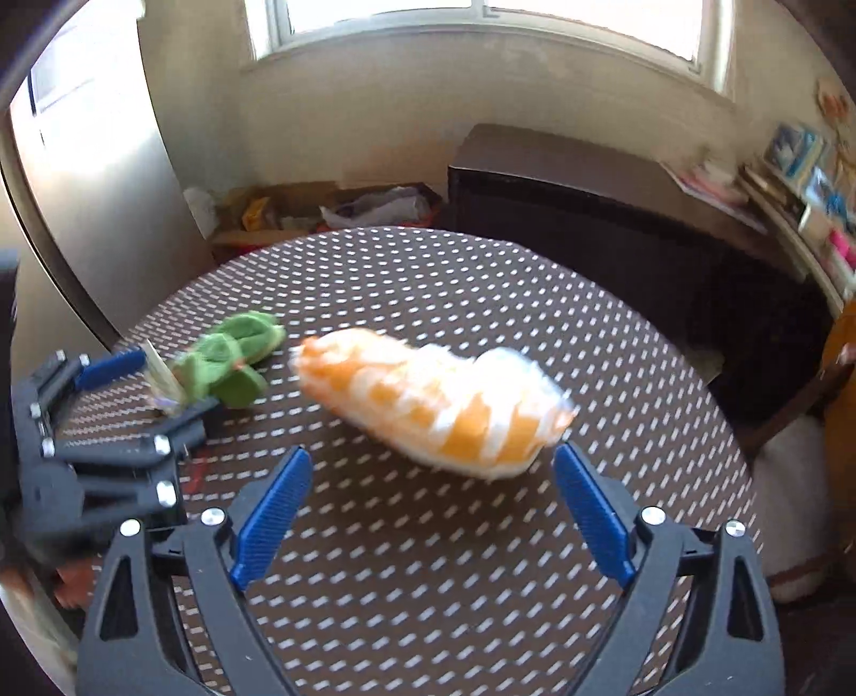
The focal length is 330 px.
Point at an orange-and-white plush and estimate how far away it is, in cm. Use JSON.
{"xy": [434, 402], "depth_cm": 13.7}
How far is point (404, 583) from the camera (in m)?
0.13
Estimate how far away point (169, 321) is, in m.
0.23
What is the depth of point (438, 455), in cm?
13.8
